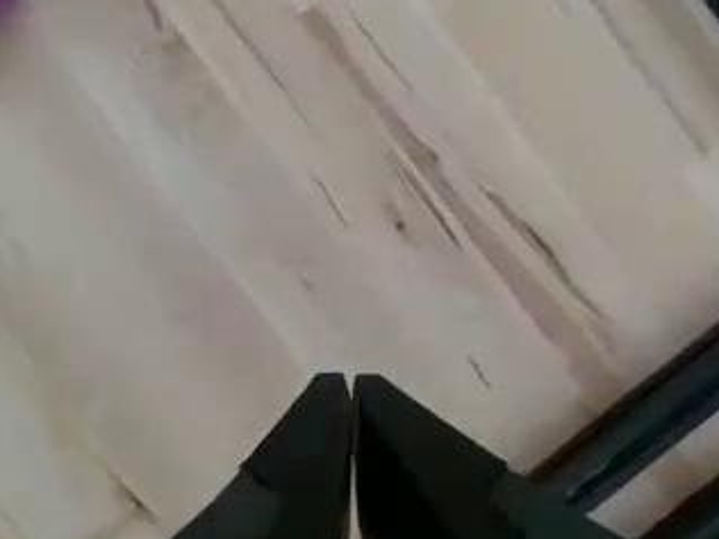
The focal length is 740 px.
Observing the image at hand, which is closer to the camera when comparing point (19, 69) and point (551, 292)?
point (19, 69)

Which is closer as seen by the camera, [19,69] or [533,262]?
[19,69]

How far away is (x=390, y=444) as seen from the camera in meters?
0.082

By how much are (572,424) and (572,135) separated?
0.123 metres

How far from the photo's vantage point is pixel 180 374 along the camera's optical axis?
0.300 meters

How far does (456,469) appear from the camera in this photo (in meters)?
0.075

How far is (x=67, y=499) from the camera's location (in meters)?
0.295

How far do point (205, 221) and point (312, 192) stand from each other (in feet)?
0.150

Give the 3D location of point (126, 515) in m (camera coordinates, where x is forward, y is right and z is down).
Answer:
(0.298, -0.098, 0.103)

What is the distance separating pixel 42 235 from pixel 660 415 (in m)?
0.264

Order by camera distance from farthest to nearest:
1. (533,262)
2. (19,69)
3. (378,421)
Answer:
1. (533,262)
2. (19,69)
3. (378,421)

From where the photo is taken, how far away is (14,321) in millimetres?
289

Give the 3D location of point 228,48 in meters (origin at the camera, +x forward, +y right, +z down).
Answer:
(0.298, -0.054, -0.089)

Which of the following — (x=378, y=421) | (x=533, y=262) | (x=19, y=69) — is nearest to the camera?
(x=378, y=421)

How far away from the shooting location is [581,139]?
0.322m

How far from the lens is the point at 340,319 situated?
30.9 centimetres

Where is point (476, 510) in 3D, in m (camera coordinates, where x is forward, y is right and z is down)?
(0.066, 0.010, 0.021)

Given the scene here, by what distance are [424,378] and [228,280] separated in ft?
0.302

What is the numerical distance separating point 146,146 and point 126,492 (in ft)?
0.471

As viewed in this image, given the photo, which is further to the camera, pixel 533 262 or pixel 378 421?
pixel 533 262

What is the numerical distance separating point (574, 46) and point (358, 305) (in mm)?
141

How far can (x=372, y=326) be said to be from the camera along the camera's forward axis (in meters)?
0.311

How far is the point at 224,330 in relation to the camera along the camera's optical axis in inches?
11.88
